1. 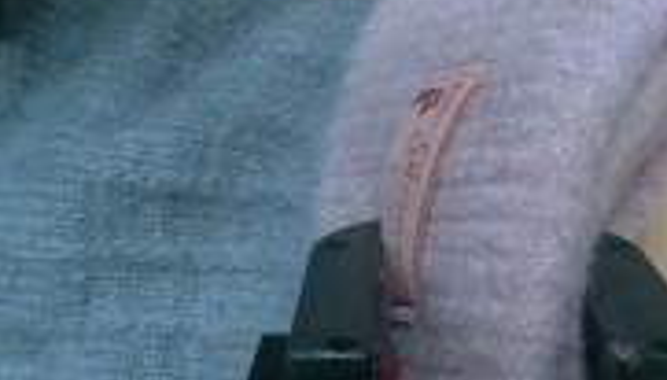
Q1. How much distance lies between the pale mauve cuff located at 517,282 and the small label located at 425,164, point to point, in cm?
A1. Going straight from the pale mauve cuff located at 517,282 to the small label located at 425,164 covers 2.0 cm.

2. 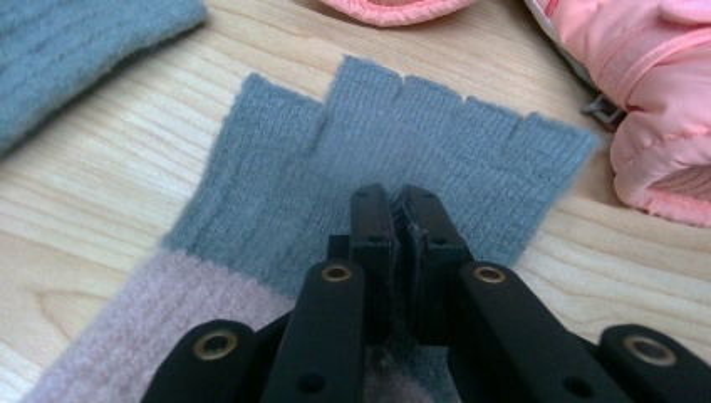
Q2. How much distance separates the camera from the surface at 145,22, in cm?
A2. The surface at 145,22 lies at roughly 13.4 cm from the camera.

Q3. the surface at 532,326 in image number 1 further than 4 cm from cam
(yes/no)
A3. yes

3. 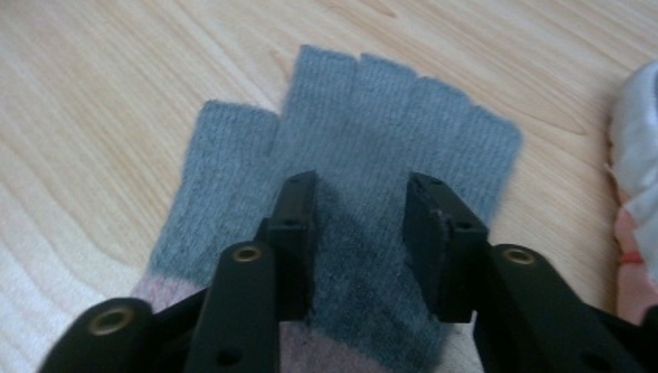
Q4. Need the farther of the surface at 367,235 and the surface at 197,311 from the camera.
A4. Given the surface at 367,235 and the surface at 197,311, the farther one from the lens is the surface at 367,235.

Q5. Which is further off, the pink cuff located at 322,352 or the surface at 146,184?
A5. Of the pink cuff located at 322,352 and the surface at 146,184, the more distant from the viewpoint is the surface at 146,184.

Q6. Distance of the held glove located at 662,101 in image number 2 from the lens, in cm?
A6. The camera sees the held glove located at 662,101 in image number 2 at a depth of 10.9 cm.

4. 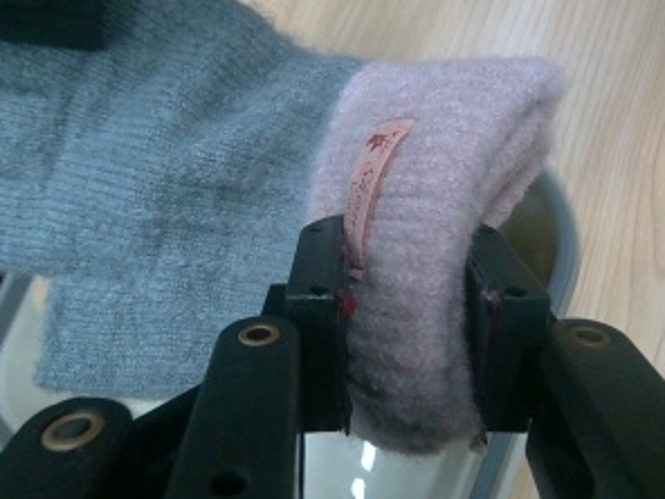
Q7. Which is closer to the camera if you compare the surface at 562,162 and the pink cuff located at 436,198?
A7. Comparing how far the surface at 562,162 and the pink cuff located at 436,198 are from the camera, the nearer is the pink cuff located at 436,198.

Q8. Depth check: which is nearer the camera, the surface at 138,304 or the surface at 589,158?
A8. In this photo, of the surface at 138,304 and the surface at 589,158, the one closer to the camera is the surface at 138,304.

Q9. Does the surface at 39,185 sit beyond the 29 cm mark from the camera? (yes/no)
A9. no

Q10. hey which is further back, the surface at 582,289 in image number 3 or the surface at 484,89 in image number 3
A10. Between the surface at 582,289 in image number 3 and the surface at 484,89 in image number 3, the object deeper in the scene is the surface at 484,89 in image number 3.

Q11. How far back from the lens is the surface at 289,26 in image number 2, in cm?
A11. From where the picture was taken, the surface at 289,26 in image number 2 is about 15.8 cm away.

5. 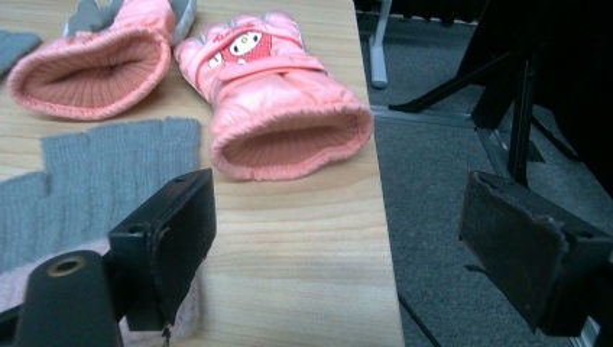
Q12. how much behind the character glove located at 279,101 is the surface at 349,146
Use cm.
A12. The front-to-back separation from the character glove located at 279,101 back to the surface at 349,146 is 3.8 cm.

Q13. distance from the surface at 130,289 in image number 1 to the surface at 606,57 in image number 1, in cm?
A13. The segment joining the surface at 130,289 in image number 1 and the surface at 606,57 in image number 1 has a length of 8.1 cm.

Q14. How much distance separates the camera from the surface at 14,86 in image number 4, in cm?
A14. Measured from the camera, the surface at 14,86 in image number 4 is 14.0 cm away.

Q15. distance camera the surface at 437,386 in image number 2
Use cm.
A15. The depth of the surface at 437,386 in image number 2 is 7.8 cm.

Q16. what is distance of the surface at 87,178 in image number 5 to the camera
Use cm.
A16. The camera is separated from the surface at 87,178 in image number 5 by 17.4 cm.

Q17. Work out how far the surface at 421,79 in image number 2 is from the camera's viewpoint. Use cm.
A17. From the lens, the surface at 421,79 in image number 2 is about 12.6 cm away.

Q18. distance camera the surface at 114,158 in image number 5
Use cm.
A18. The surface at 114,158 in image number 5 appears at a camera distance of 18.7 cm.

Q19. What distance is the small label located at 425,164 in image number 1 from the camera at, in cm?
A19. The estimated depth of the small label located at 425,164 in image number 1 from the camera is 9.7 cm.

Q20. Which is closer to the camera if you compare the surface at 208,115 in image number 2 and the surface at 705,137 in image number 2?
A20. Out of the surface at 208,115 in image number 2 and the surface at 705,137 in image number 2, closest to the camera is the surface at 705,137 in image number 2.

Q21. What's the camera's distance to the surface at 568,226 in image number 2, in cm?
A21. The depth at the surface at 568,226 in image number 2 is 12.7 cm.

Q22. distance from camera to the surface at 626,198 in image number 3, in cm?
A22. Judging by eye, the surface at 626,198 in image number 3 is 11.5 cm from the camera.

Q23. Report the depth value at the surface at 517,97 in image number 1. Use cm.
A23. The camera sees the surface at 517,97 in image number 1 at a depth of 9.7 cm.

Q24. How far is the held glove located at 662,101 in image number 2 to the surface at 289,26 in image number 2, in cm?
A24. A string stretched from the held glove located at 662,101 in image number 2 to the surface at 289,26 in image number 2 would measure 13.9 cm.

